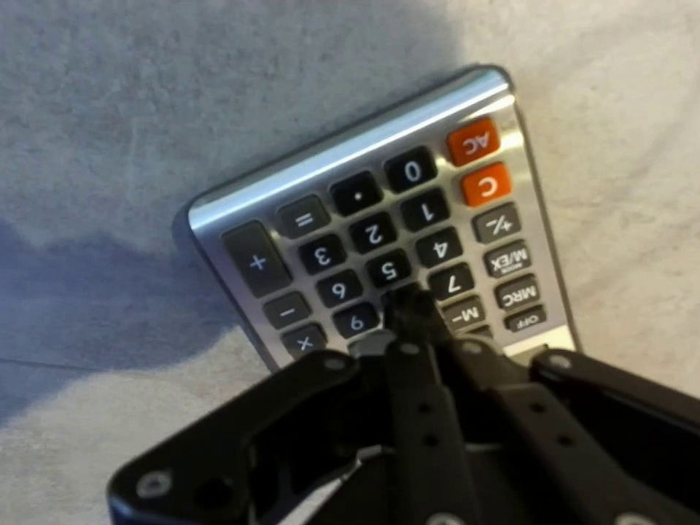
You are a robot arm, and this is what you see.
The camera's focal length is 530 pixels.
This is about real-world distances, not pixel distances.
How far is the spot at pixel x=173, y=155 away from the spot at pixel x=472, y=77? Tell me briefly.

Approximately 8.9 cm.

Determine whether the spot at pixel x=581, y=70 is positioned at a distance of less than 8.6 cm from the camera. (Y/N)

N

How far is the spot at pixel x=581, y=70 away from the spot at pixel x=30, y=352? Tell me briefly.

Close to 20.5 cm.

Can you estimate how far the spot at pixel x=80, y=317 is from the spot at pixel x=205, y=430? Tell me briefly.

11.1 cm or so.

From where this photo was taken, how far away is the spot at pixel x=205, y=430? Tell me briefly.

Looks like 9.6 cm.

Which of the spot at pixel x=30, y=352 or the spot at pixel x=173, y=155 is the shorter distance from the camera? Answer in a sentence.

The spot at pixel x=173, y=155 is nearer the lens.

